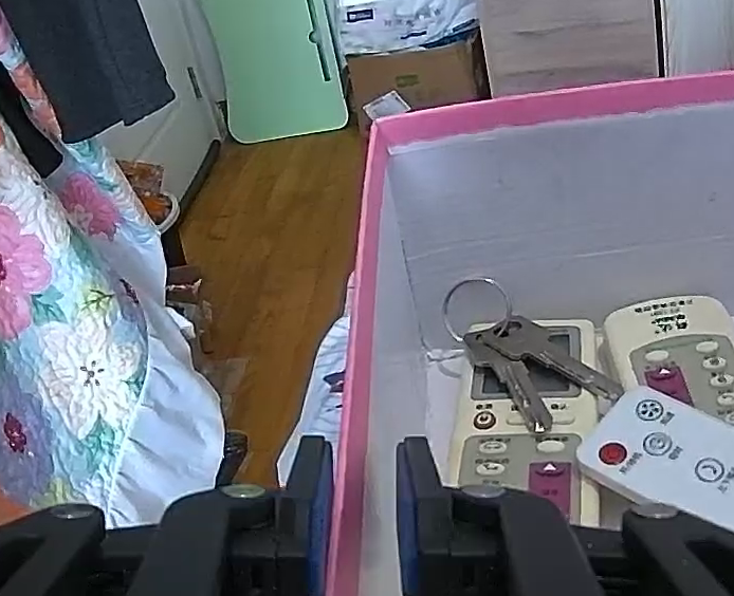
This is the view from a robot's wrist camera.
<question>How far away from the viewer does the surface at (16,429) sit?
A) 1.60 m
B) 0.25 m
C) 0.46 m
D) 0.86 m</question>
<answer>D</answer>
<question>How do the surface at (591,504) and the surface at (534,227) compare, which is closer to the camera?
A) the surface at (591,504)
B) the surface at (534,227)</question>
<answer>A</answer>
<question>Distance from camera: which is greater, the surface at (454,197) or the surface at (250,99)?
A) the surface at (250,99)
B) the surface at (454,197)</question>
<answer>A</answer>
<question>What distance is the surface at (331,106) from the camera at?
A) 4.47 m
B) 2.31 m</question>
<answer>B</answer>
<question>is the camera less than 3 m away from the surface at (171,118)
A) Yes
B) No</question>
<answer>A</answer>
